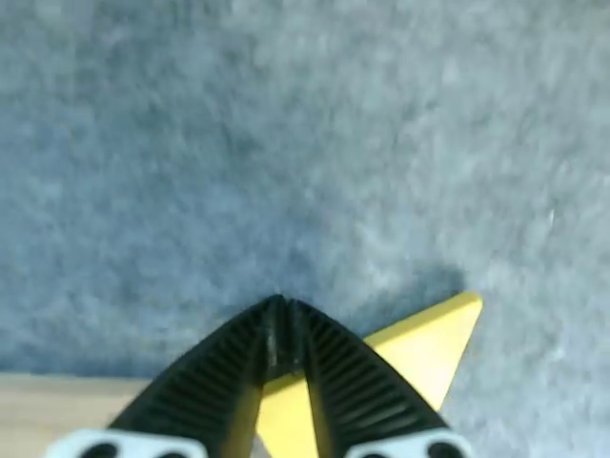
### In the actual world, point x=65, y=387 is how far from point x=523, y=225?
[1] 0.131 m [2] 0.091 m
1

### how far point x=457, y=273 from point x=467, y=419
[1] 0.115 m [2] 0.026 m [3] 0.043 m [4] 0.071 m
3

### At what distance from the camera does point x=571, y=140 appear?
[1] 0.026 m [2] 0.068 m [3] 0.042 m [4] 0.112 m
4

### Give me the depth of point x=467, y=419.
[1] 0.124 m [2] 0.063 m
1

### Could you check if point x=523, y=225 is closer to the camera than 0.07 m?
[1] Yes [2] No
2

